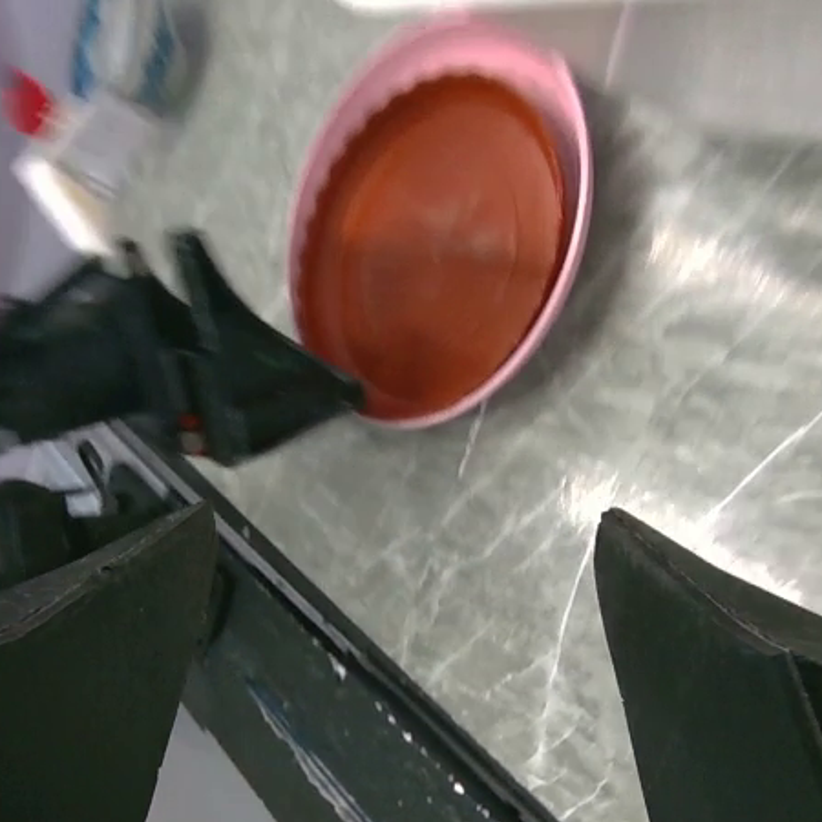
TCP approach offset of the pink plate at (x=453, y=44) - 292 millimeters
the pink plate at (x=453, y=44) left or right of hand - right
